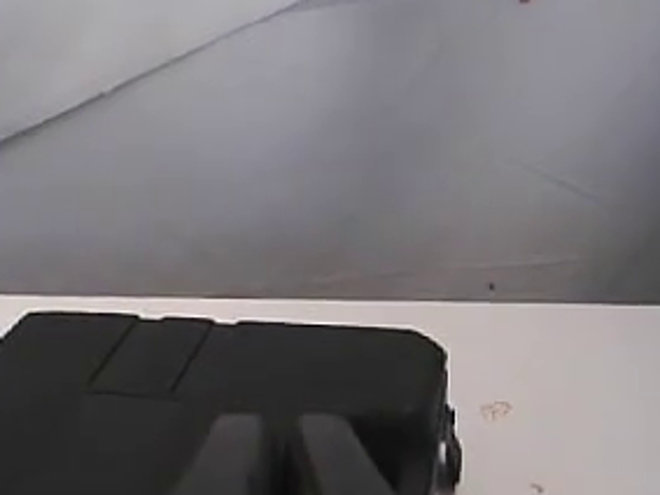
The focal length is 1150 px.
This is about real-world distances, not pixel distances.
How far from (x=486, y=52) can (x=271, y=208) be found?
0.224 m

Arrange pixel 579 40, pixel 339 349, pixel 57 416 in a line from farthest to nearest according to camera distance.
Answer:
pixel 579 40 → pixel 339 349 → pixel 57 416

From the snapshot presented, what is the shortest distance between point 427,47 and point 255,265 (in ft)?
0.802

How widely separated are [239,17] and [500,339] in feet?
1.296

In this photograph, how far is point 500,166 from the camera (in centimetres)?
97.5

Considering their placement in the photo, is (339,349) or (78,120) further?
(78,120)

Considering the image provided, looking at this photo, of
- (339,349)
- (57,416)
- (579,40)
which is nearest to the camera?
(57,416)

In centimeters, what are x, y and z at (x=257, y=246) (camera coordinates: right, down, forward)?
(-6.4, -0.1, 101.4)

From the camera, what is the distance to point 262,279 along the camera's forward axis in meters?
1.026

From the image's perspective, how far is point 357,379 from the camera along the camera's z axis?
1.667ft

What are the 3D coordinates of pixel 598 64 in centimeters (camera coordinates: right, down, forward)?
(21.4, -14.7, 93.8)

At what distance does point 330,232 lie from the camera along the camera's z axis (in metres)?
1.006

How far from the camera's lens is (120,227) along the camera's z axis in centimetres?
101.2

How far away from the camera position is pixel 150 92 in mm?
960

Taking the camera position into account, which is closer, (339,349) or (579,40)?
(339,349)

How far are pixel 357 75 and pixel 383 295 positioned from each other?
202 millimetres

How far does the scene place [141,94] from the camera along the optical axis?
0.960m

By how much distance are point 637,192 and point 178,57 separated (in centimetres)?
40.0

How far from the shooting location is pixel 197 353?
53.0 centimetres

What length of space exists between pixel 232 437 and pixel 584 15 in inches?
34.00

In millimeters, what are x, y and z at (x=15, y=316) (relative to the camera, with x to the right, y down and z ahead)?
(-195, 43, 702)

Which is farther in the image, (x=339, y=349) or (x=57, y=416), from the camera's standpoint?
(x=339, y=349)

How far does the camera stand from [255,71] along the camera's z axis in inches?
37.40
